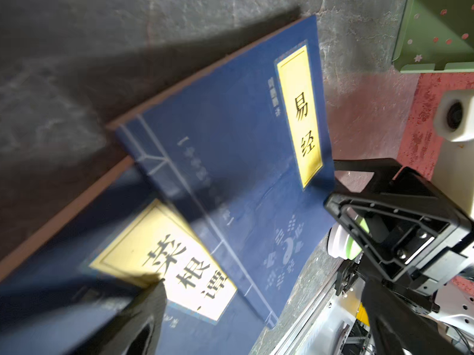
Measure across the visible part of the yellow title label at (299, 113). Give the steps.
Actual size ≈ 9.0 cm
Opposite edges: (291, 53), (309, 181)
Size in pixels = √((309 - 291)² + (181 - 53)²) = 129 px
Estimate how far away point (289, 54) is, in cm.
11.6
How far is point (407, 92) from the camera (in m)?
0.447
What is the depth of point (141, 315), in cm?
7.9
